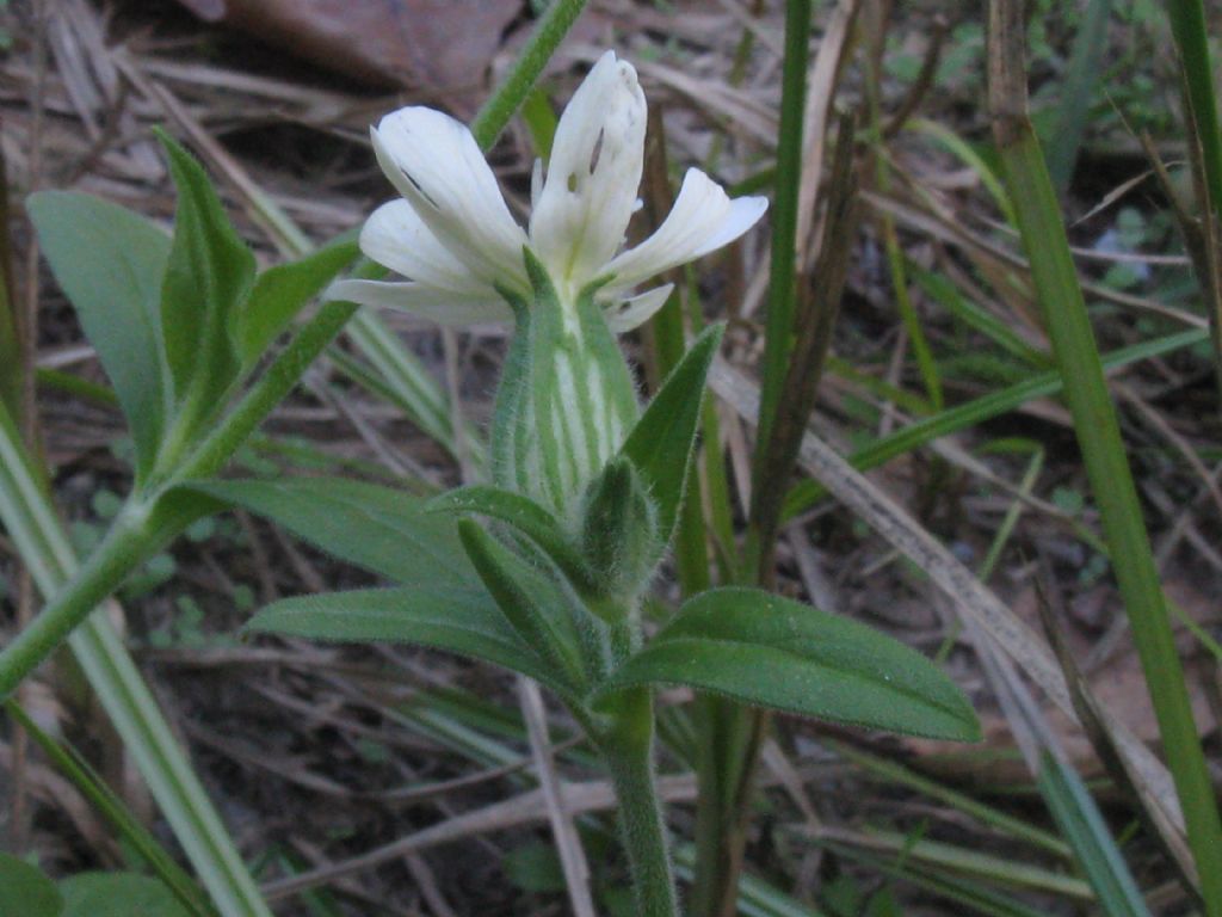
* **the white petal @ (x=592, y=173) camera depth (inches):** 5
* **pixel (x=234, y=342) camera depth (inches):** 6
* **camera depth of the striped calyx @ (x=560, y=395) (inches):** 5
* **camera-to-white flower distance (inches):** 5
